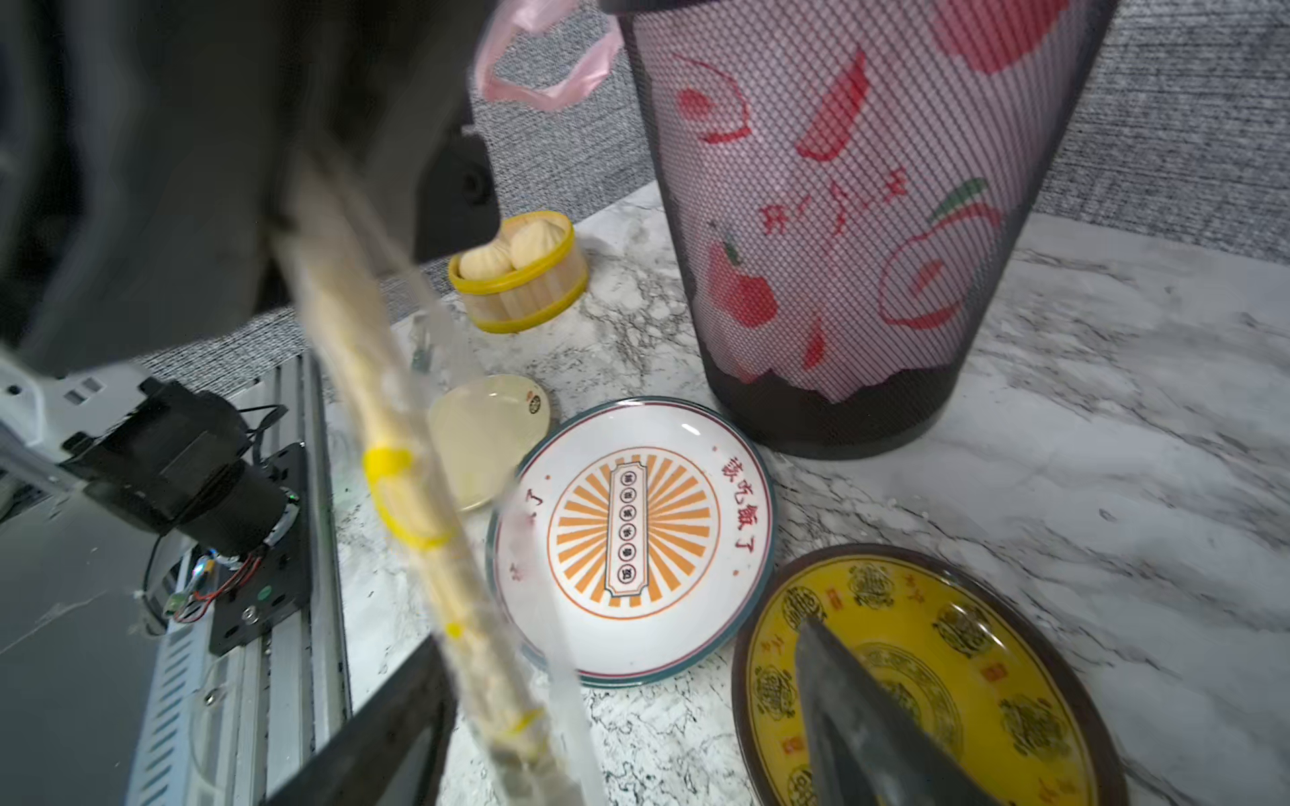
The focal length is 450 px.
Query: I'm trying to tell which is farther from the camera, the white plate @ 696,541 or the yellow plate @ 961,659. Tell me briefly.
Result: Probably the white plate.
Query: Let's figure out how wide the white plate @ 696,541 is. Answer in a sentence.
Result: It measures about 16 centimeters.
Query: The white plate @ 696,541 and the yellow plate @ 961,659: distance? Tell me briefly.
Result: 15 centimeters or so.
